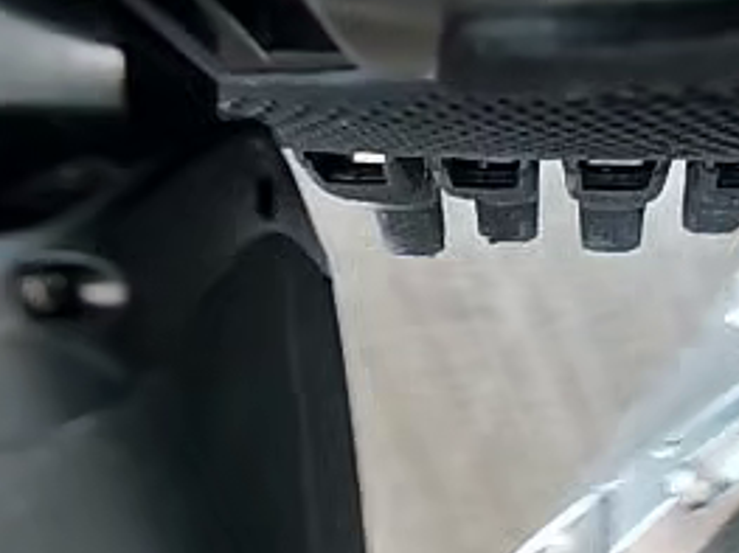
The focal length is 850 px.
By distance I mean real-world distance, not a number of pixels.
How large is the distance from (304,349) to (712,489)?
95mm

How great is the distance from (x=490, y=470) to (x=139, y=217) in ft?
2.75

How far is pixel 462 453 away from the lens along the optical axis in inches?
34.17

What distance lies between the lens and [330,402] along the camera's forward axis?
0.211ft

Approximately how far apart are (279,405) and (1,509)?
16 mm

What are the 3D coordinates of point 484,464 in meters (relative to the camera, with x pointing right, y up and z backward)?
(0.114, -0.191, -0.854)

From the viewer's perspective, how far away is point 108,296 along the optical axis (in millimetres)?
49

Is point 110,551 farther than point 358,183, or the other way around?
point 358,183

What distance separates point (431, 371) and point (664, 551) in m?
0.76

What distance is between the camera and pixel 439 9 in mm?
54

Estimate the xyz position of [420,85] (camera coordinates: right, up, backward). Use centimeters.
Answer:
(0.4, 1.4, -6.4)

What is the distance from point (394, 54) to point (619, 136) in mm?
28

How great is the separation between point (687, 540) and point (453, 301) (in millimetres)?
729

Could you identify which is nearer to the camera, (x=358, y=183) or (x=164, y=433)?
(x=164, y=433)

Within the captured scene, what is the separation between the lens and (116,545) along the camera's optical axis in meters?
0.05

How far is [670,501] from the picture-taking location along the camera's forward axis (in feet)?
0.42

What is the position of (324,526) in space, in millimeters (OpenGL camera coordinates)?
(-3, -18, -62)

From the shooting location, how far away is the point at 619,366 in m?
0.75

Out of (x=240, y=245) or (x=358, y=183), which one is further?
(x=358, y=183)

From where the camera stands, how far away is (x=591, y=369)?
0.77m

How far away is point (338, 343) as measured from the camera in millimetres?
68
